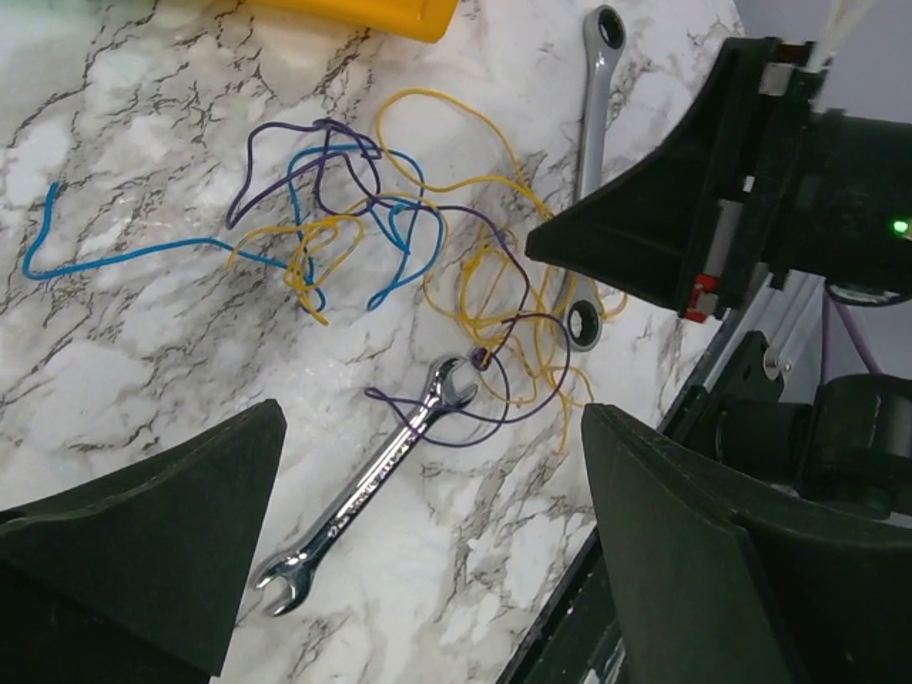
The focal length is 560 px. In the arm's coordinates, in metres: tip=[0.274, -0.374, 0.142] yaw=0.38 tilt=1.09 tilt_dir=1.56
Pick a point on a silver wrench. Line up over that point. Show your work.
Silver wrench: at (295, 566)
Where the gripper would land: (284, 409)
Offset right in the picture ≈ 0.006 m
Offset up in the picture ≈ -0.069 m
Picture right, in the arm's axes = (cos(yaw), sin(yaw)) = (cos(0.38), sin(0.38)) = (0.929, 0.371)
Picture up, in the arm's axes = (-sin(yaw), cos(yaw)) = (-0.371, 0.929)
Move = offset right · picture right + offset up · picture up = 0.006 · (0.929, 0.371) + (-0.069) · (-0.371, 0.929) = (0.031, -0.062) m
Target = tip + move = (0.274, -0.374) + (0.031, -0.062) = (0.305, -0.436) m
Length of the move = √(0.031² + (-0.062)²) = 0.069 m
Lined up to begin with (within 0.02 m)? 0.069 ≥ 0.02, so no
